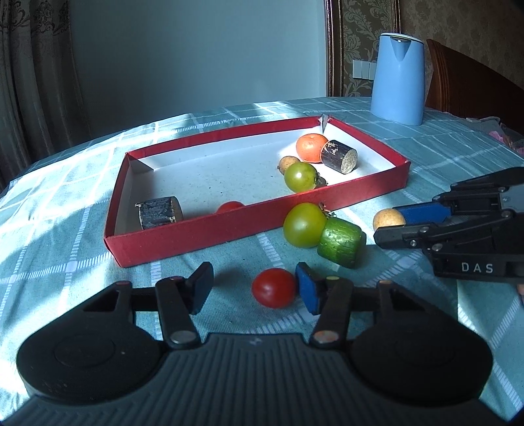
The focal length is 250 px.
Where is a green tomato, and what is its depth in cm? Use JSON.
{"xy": [300, 177], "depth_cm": 23.2}
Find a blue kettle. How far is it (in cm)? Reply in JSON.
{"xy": [398, 79], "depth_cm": 45.0}
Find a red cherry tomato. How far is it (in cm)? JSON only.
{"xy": [273, 287], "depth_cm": 13.8}
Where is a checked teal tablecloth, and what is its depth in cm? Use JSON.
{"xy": [65, 203], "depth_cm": 26.0}
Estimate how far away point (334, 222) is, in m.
0.167
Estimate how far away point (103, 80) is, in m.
0.907
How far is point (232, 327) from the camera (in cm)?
13.4
